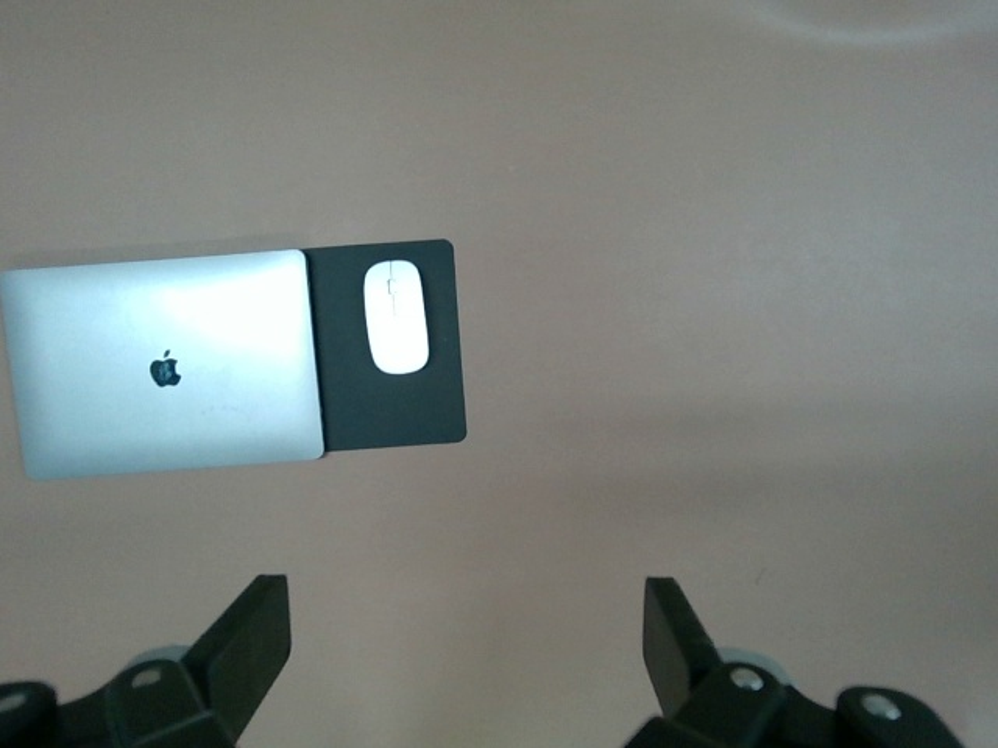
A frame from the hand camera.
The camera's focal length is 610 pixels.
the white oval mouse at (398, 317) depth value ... 60.8 centimeters.
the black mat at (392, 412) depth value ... 62.1 centimeters.
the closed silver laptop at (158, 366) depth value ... 59.9 centimeters.
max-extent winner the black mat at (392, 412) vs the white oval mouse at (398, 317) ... The black mat.
